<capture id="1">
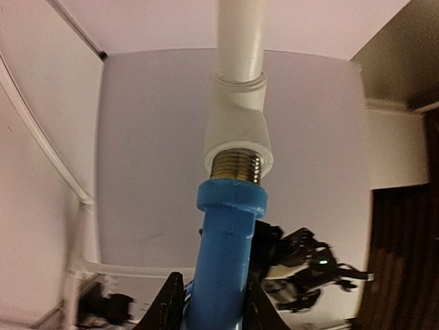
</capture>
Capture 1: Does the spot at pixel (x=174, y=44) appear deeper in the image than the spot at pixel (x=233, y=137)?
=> yes
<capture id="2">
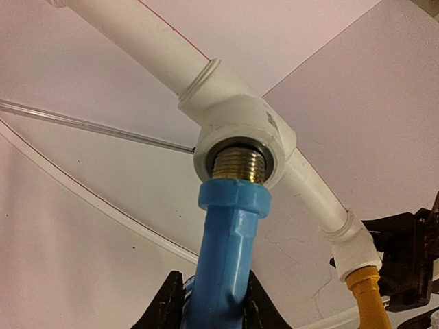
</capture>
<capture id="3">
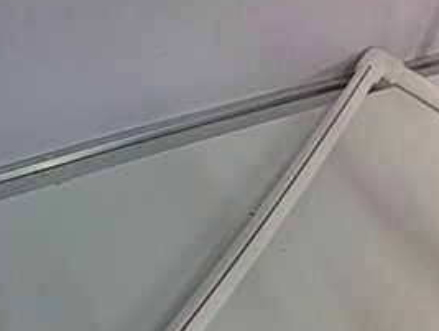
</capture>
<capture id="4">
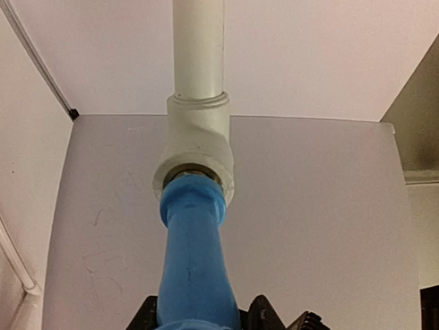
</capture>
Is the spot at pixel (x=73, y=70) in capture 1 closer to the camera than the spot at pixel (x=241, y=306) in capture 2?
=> no
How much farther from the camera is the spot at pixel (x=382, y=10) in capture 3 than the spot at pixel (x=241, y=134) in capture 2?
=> 56.8 cm
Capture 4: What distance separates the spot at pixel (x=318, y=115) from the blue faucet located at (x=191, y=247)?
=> 83.7 cm
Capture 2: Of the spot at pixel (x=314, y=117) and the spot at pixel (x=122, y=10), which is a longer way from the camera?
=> the spot at pixel (x=314, y=117)
